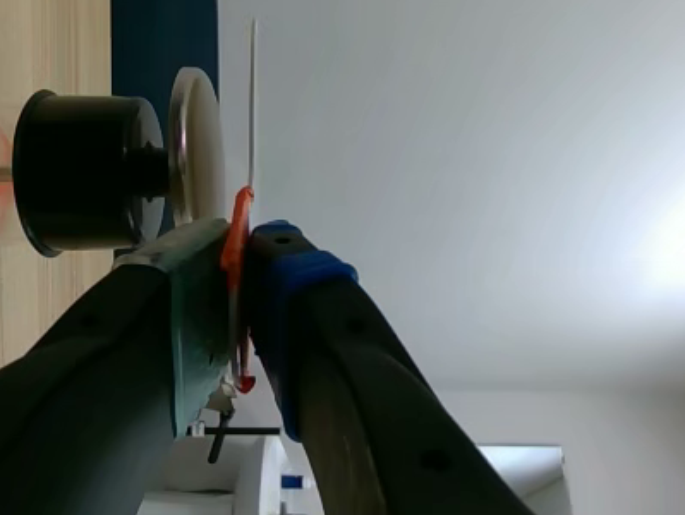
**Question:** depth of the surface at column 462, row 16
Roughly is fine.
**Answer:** 1.2 metres or so.

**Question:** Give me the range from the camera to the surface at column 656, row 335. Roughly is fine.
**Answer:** Its depth is about 2.3 metres.

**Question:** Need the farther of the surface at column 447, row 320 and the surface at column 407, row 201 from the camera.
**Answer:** Looks like the surface at column 447, row 320.

